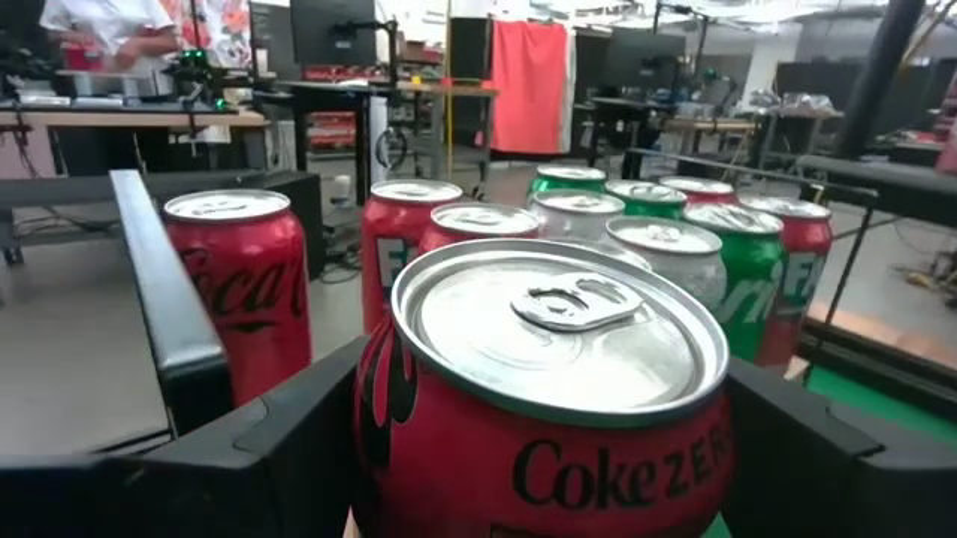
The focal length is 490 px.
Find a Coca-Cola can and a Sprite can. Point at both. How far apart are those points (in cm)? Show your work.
Coca-Cola can: pixel (467, 221), depth ≈ 23.4 cm
Sprite can: pixel (652, 201), depth ≈ 30.1 cm
Offset in the image plane ≈ 11.5 cm
Depth offset = 30.1 - 23.4 = 6.7 cm
Total distance = √(offset in the image plane² + depth offset²) = √(11.5² + 6.7²) = 13.3 cm
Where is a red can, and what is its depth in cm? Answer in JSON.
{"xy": [234, 229], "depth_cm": 21.0}
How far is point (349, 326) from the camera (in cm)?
218.1
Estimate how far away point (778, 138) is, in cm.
492.5
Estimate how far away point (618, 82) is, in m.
3.78
